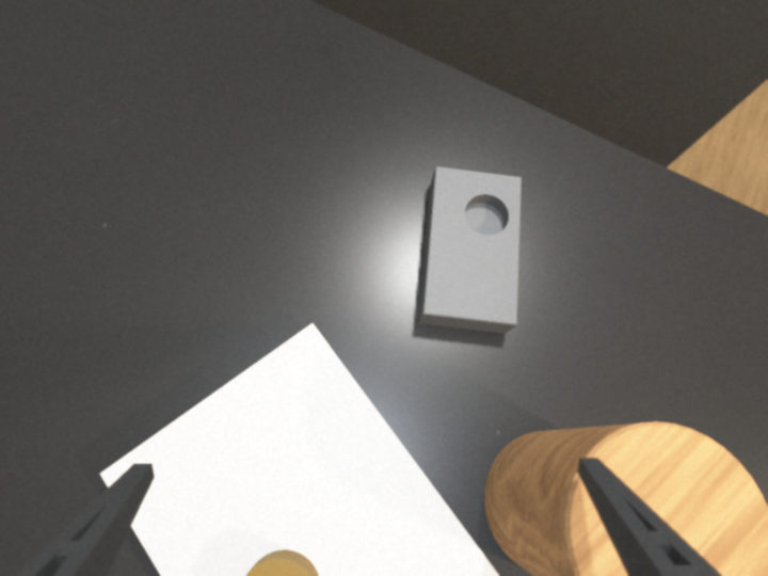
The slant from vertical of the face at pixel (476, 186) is 90 deg.
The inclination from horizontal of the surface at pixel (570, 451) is 90 deg.
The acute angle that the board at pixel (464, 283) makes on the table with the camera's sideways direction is 84 deg.
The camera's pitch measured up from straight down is 17 deg.
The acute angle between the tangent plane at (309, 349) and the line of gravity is 90 deg.
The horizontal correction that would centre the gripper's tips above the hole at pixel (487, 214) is 4 inches.
